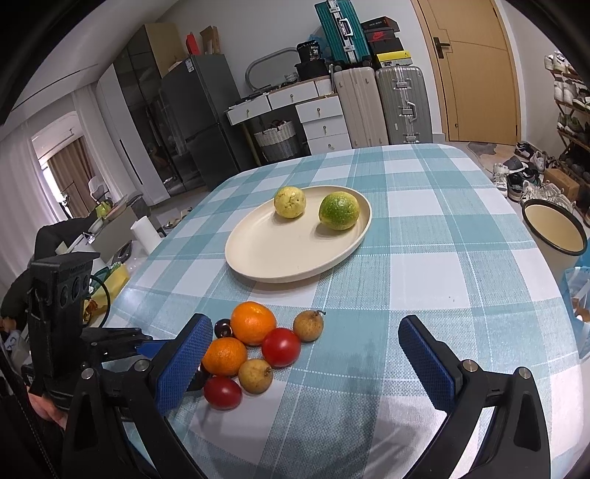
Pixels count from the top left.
1. If the yellow fruit at (254, 374) were put where the green fruit at (339, 208) is and the green fruit at (339, 208) where the yellow fruit at (254, 374) is, would the green fruit at (339, 208) be moving away from the camera?
no
2. If a depth cutoff kept only the closer of the yellow fruit at (254, 374) and the green fruit at (339, 208), would the yellow fruit at (254, 374) be kept?
yes
3. If y coordinates were measured upward from the bottom edge of the photo, which of the green fruit at (339, 208) or the yellow fruit at (254, 374) would have the larger y?
the green fruit
